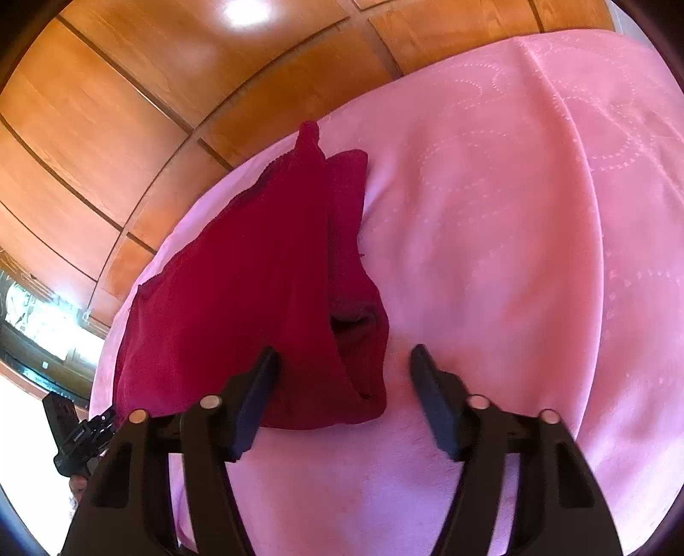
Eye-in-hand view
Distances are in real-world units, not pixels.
The straight-line distance between point <175, 421> and point <181, 184> is 59.3 cm.
Of point <181, 184> and point <175, 421>, the more distant from the viewpoint is point <181, 184>.
The distance between the lens and point <144, 258> is 65.3 cm.
Looking through the camera, point <165, 100> is about 32.6 cm away.
Judging by eye, point <492, 275> is 10.8 cm from the camera.
In camera coordinates, point <418, 287> has a depth of 12.8 cm.
Point <458, 114> lies at roughly 18.4 cm from the camera.
